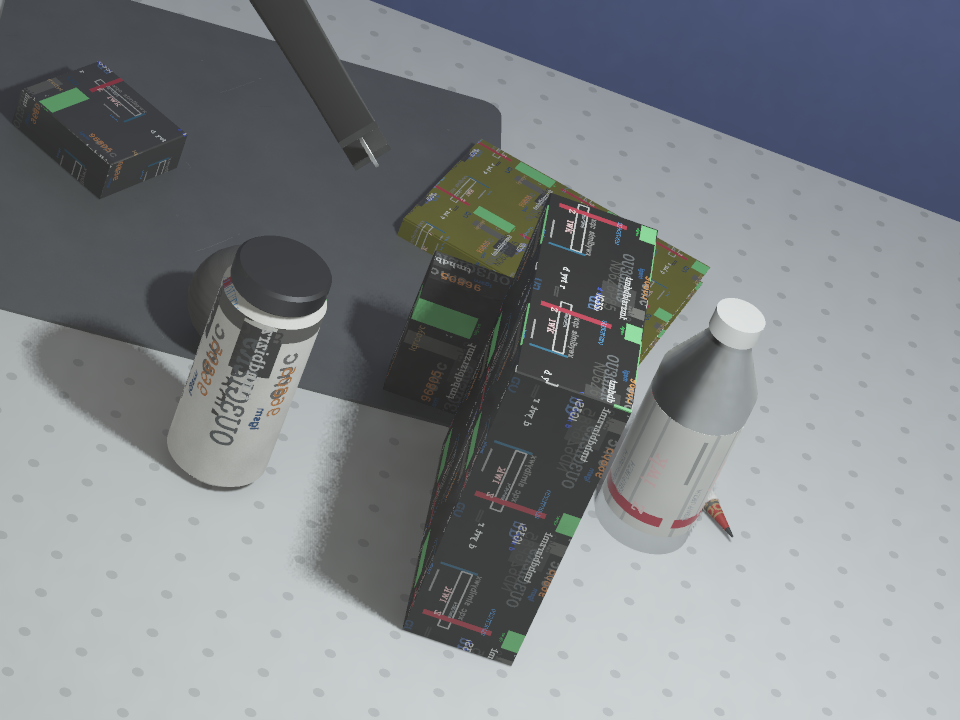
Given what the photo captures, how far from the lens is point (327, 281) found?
1741 mm

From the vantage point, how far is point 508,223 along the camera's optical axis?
206.7 centimetres

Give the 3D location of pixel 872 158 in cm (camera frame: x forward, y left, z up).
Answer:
(239.6, -29.9, 15.4)

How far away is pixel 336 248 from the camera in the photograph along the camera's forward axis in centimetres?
201.2

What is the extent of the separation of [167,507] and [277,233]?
278mm

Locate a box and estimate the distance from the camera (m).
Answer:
[533, 429], 1.672 m

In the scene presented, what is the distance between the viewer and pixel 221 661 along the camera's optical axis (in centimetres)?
170.9

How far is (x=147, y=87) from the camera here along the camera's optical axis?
207.7cm

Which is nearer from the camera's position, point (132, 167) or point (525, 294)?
point (525, 294)

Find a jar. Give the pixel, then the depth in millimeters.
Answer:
(249, 361), 1745 millimeters

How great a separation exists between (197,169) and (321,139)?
0.346 ft

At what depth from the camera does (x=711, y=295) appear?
2.109 meters

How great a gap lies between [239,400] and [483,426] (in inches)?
5.78

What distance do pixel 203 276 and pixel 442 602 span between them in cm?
26.0

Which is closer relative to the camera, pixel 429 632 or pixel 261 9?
pixel 261 9

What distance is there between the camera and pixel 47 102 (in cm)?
198.1

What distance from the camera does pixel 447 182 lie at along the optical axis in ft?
6.822

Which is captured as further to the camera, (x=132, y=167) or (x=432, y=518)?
(x=132, y=167)

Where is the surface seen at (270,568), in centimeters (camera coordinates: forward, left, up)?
(177.5, 11.8, -11.8)
